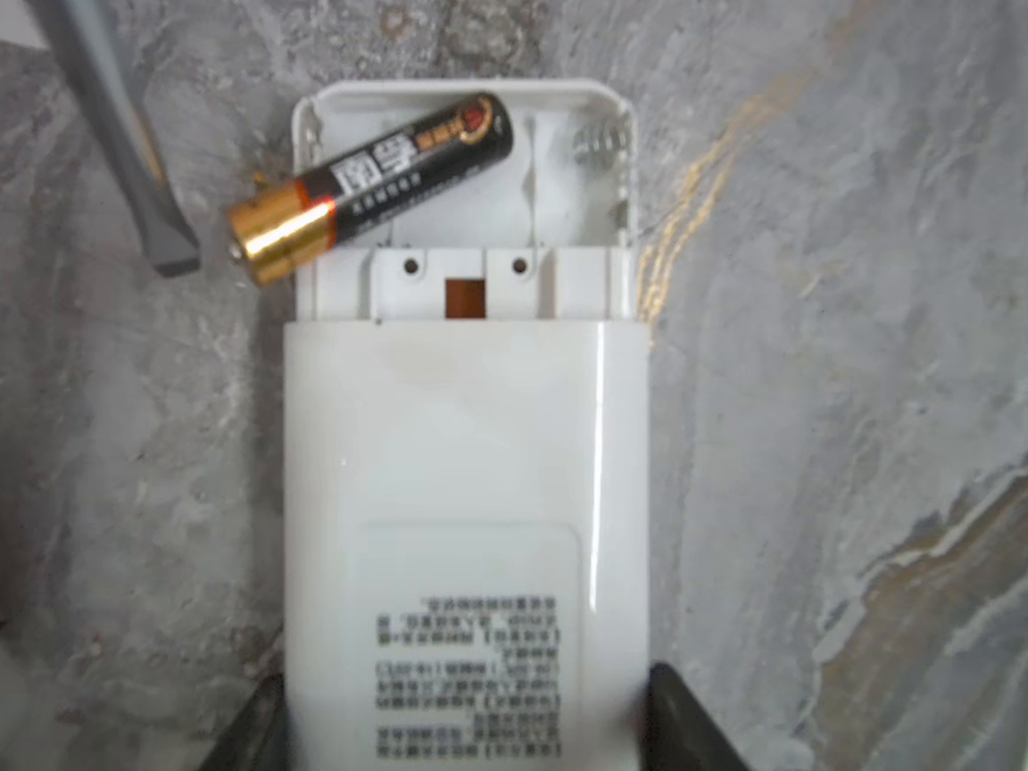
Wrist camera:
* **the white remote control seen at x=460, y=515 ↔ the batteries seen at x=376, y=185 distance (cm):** 4.4
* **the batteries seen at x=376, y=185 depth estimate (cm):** 8.5
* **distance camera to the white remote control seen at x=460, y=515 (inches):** 3.2
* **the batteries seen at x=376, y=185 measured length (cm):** 4.4
